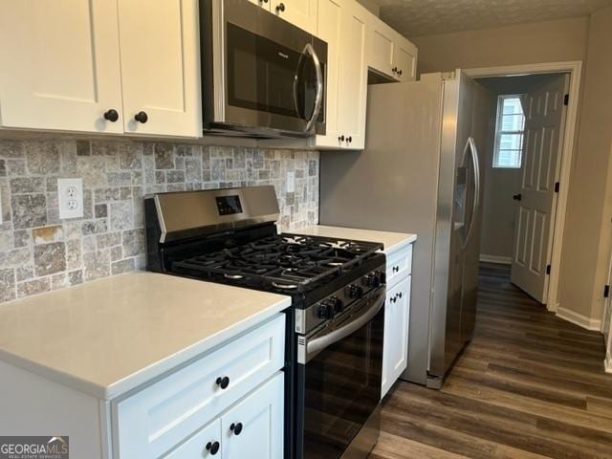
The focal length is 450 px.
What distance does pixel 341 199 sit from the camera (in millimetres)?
2750

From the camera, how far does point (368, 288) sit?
180 centimetres

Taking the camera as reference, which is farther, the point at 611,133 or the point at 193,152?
the point at 611,133

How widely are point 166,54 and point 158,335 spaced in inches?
31.3

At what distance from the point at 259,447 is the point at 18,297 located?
80cm

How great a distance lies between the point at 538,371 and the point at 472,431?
0.91 m

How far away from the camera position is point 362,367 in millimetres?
1833

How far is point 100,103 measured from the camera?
1.12 metres

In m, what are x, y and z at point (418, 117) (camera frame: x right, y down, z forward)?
(0.61, -0.61, 2.44)

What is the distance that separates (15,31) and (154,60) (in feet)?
1.20

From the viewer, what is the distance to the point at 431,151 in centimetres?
242

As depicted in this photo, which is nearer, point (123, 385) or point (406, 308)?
point (123, 385)

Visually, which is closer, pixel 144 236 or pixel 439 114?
pixel 144 236

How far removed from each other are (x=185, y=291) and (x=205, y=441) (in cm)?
46

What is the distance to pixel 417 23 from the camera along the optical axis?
11.7 ft

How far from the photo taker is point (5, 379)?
0.99 meters

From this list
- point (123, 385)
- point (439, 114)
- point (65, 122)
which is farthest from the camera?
point (439, 114)

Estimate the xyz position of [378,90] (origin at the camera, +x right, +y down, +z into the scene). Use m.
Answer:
(0.41, -0.79, 2.54)

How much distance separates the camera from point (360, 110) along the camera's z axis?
248 centimetres

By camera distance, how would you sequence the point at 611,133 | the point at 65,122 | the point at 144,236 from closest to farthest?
the point at 65,122 < the point at 144,236 < the point at 611,133

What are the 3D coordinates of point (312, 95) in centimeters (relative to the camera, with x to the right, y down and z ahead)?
(3, -55, 184)

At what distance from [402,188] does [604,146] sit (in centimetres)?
193

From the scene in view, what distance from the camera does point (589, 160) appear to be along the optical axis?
3.49 metres
